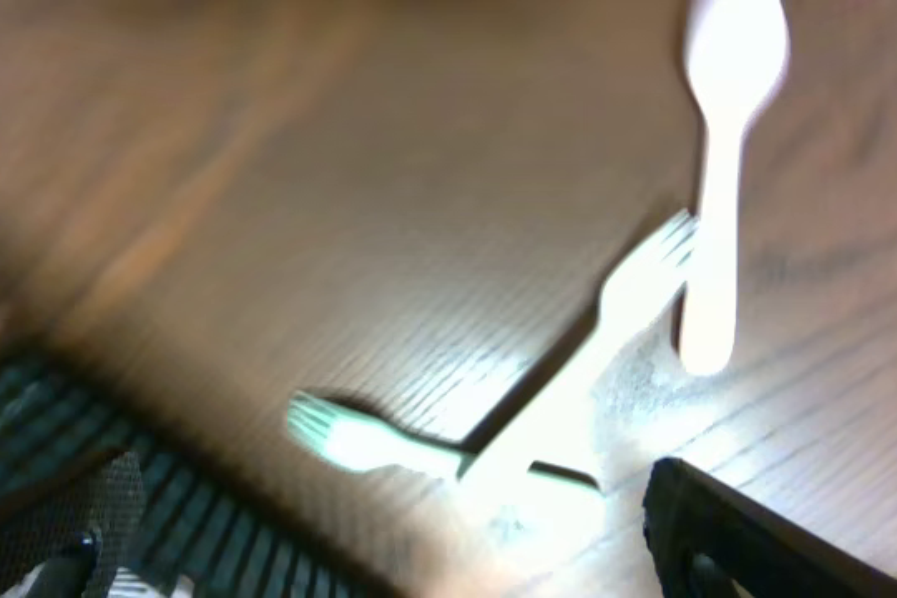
Question: Left or right: where is the white plastic spoon located at (738, 32) relative to the jaws?
Answer: Right.

Question: How deep is the white fork located at (647, 279) relative to the fingertips, in the gripper's pointing direction? In centimeters, please. Roughly is fine.
Answer: 14 centimetres.

Question: vertical offset, wrist-cam image, gripper line to the white plastic spoon located at (738, 32)
In centimeters, please. Roughly is fine.
Answer: 8 centimetres up.

Question: In which lateral direction, left or right, does the white fork located at (647, 279) sit relative to the gripper?
Answer: Right.

Question: teleop check: sideways distance from claw to the pale fork located at (348, 437)? In centimeters, please. Roughly is fine.
Answer: 2 centimetres to the left.

Question: I'd like the distance from the camera to the pale fork located at (348, 437). In centimeters, please. Roughly is fine.
Answer: 26 centimetres.

